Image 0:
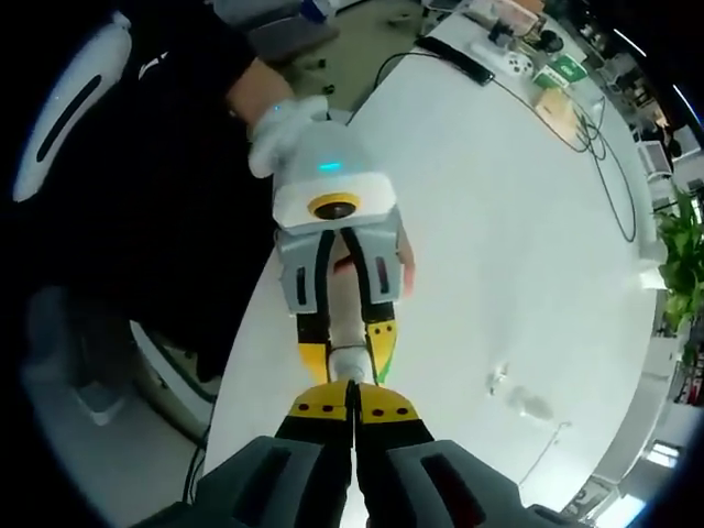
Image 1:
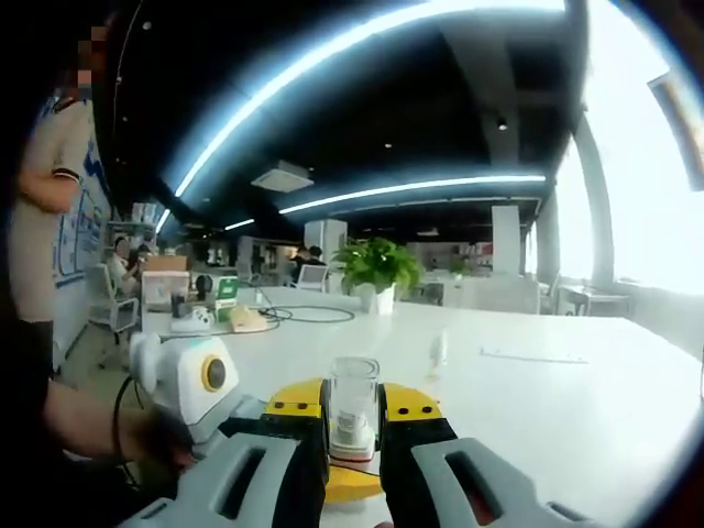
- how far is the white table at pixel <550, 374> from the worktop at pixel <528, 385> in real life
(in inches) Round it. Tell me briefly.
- That's roughly 3 inches.
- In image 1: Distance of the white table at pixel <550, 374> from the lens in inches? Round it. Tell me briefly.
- It's about 13 inches away.
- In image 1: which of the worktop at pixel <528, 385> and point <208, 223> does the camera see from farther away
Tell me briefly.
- My answer is point <208, 223>.
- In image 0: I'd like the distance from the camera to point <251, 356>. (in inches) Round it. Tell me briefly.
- Close to 9 inches.
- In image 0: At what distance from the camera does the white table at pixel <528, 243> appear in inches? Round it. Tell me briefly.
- 10 inches, roughly.
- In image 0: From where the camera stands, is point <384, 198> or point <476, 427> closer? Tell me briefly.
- Point <384, 198> is closer.
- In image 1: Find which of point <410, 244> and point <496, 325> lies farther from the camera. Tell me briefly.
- Point <410, 244> sits farther back.
